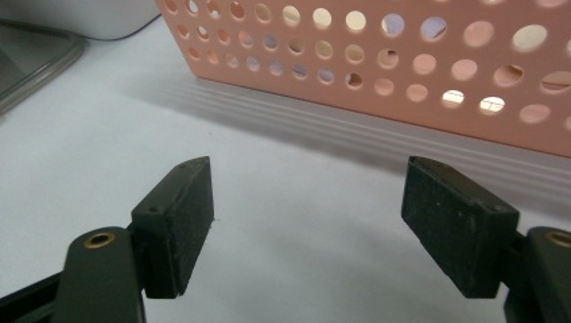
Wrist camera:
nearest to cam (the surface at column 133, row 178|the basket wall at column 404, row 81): The basket wall at column 404, row 81.
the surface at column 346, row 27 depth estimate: 12 cm.
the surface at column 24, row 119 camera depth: 21 cm.
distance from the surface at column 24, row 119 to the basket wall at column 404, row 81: 25 cm.
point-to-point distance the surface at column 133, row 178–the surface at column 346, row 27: 13 cm.
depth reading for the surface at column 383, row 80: 14 cm.
